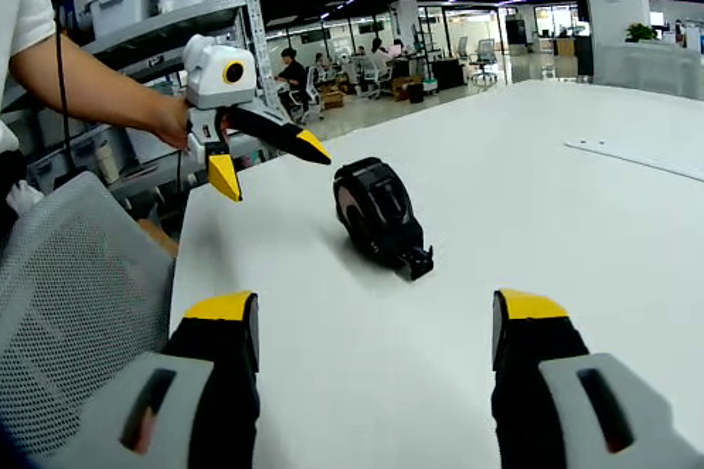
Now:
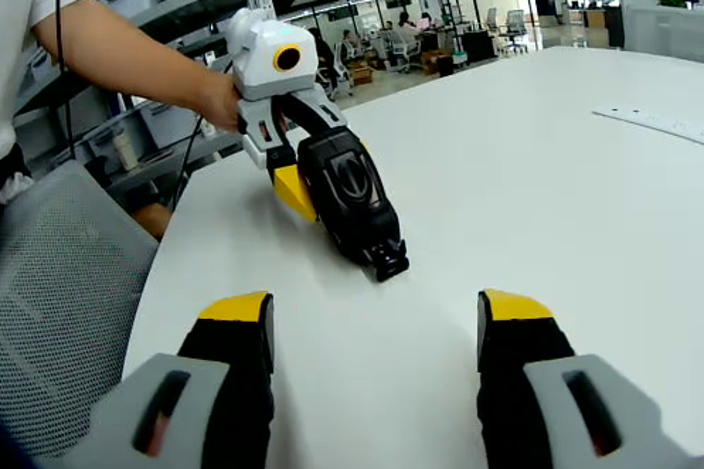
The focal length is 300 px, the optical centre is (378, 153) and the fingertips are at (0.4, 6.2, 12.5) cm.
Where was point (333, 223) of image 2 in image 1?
[373, 233]
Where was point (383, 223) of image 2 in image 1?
[412, 233]
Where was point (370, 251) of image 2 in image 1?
[402, 256]
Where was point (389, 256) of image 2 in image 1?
[419, 260]
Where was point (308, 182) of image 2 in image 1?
[354, 202]
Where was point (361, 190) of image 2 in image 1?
[401, 209]
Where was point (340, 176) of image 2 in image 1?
[382, 197]
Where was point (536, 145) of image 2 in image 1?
[516, 173]
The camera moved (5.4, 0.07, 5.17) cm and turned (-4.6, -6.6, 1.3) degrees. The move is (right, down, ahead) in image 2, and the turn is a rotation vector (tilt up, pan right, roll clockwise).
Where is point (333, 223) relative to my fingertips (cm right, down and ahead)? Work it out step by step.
Same point in image 1: (373, 233)
Lens distortion: small
Without the rotation = (373, 233) rotated by (4.6, 6.6, -1.3) degrees = (409, 208)
Parallax in x = 409 − 333 = 76 px
Pixels from centre = 409 − 378 = 31 px
Depth = (focal length × move right − pixels from centre × move ahead) ÷ parallax = (300 × 5.4 − 31 × 5.17) ÷ 76 = (1620 − 160.27) ÷ 76 = 1459.73 ÷ 76 = 19.2 cm
Right of the camera = (x − centre x) × depth ÷ focal length = (333 − 378) × 19.2 ÷ 300 = -2.9 cm
Down from the camera = (y − centre y) × depth ÷ focal length = (223 − 153) × 19.2 ÷ 300 = 4.5 cm
Offset = (right, down, depth) − fingertips = (-2.9, 4.5, 19.2) − (0.4, 6.2, 12.5) = (-3.3, -1.7, 6.7) cm
Is that point where the fingertips would close? no
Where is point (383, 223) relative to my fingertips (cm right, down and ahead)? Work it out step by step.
Same point in image 1: (412, 233)
Lens distortion: small
Without the rotation = (412, 233) rotated by (4.6, 6.6, -1.3) degrees = (448, 208)
Parallax in x = 448 − 383 = 65 px
Pixels from centre = 448 − 378 = 70 px
Depth = (focal length × move right − pixels from centre × move ahead) ÷ parallax = (300 × 5.4 − 70 × 5.17) ÷ 65 = (1620 − 361.9) ÷ 65 = 1258.1 ÷ 65 = 19.4 cm
Right of the camera = (x − centre x) × depth ÷ focal length = (383 − 378) × 19.4 ÷ 300 = 0.3 cm
Down from the camera = (y − centre y) × depth ÷ focal length = (223 − 153) × 19.4 ÷ 300 = 4.5 cm
Offset = (right, down, depth) − fingertips = (0.3, 4.5, 19.4) − (0.4, 6.2, 12.5) = (-0.1, -1.7, 6.9) cm
Is that point where the fingertips would close? no
